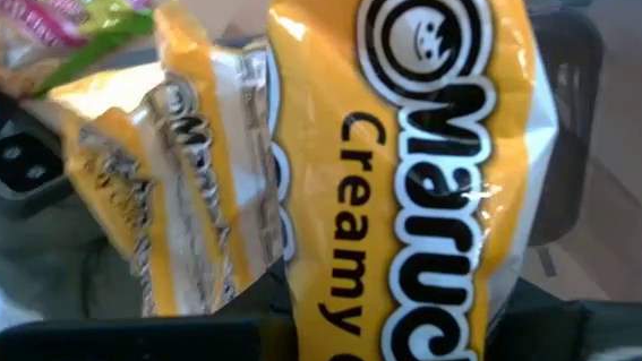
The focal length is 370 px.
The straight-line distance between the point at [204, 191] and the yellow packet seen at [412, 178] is 77 millimetres.
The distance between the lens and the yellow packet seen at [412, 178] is 50 millimetres.
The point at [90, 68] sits 230 millimetres from the camera.
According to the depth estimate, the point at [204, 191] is 111 millimetres from the camera.
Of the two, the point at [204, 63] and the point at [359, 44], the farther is the point at [204, 63].
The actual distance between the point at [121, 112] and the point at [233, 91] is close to 34 millimetres.
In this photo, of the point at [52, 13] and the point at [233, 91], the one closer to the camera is the point at [233, 91].
